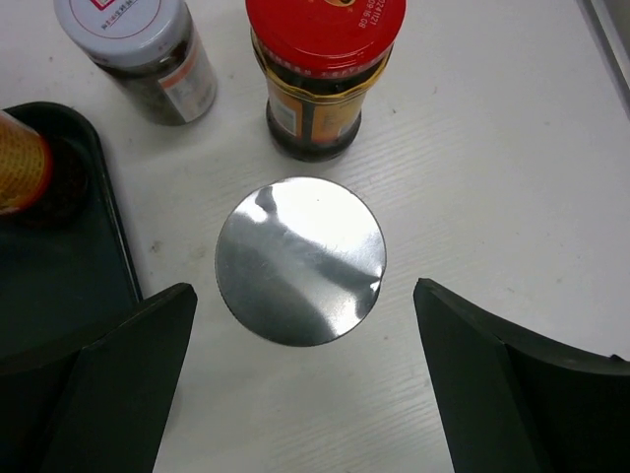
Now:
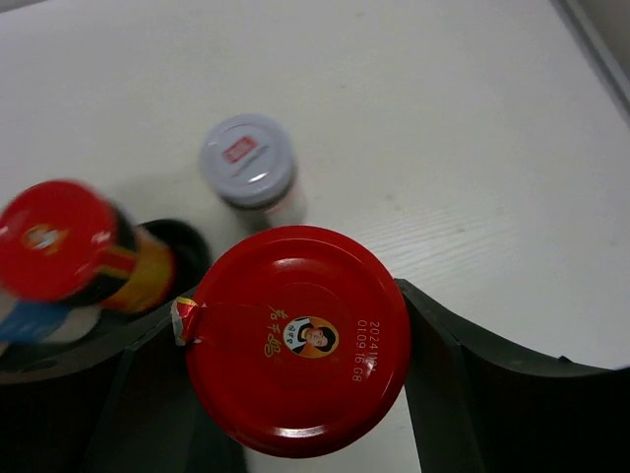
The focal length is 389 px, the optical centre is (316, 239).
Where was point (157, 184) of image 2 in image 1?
[25, 61]
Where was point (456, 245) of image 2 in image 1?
[387, 130]
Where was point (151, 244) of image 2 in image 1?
[10, 124]
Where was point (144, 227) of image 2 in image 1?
[10, 112]
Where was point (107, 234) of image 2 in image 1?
out of view
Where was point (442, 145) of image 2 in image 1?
hidden
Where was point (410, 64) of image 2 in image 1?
out of view
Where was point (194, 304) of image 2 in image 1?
on the gripper
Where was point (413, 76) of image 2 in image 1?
out of view
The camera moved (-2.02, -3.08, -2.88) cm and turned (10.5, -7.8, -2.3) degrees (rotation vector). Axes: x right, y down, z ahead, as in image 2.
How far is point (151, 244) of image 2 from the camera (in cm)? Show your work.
Same point in image 1: (10, 124)
Lens distortion: small
Corrected for the turn = (10, 124) rotated by (-10.5, 7.8, 2.3) degrees = (100, 195)
Shift in x = 100 - 151 = -51 px
Pixels from centre = 100 - 316 = -216 px
Depth = (focal length × move right - pixels from centre × move ahead) / shift = (389 × (-2.02) - (-216) × (-2.88)) / (-51) = (-785.78 - 622.08) / (-51) = -1407.86 / (-51) = 27.6 cm
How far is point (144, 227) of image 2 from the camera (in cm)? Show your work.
Same point in image 1: (10, 112)
Lens distortion: small
Corrected for the turn = (10, 112) rotated by (-10.5, 7.8, 2.3) degrees = (101, 185)
Shift in x = 101 - 144 = -43 px
Pixels from centre = 101 - 316 = -215 px
Depth = (focal length × move right - pixels from centre × move ahead) / shift = (389 × (-2.02) - (-215) × (-2.88)) / (-43) = (-785.78 - 619.2) / (-43) = -1404.98 / (-43) = 32.7 cm
